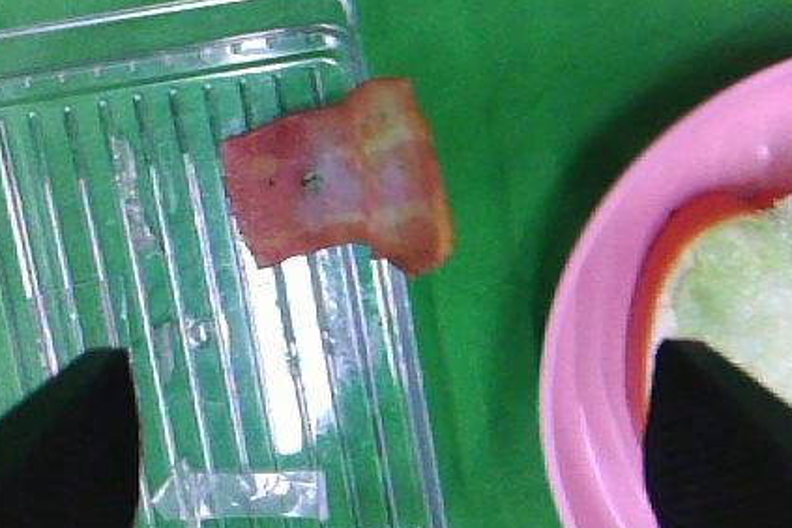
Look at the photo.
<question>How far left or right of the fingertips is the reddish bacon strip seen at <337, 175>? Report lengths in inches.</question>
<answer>left: 0.5</answer>
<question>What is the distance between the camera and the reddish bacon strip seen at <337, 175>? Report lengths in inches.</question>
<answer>11.1</answer>
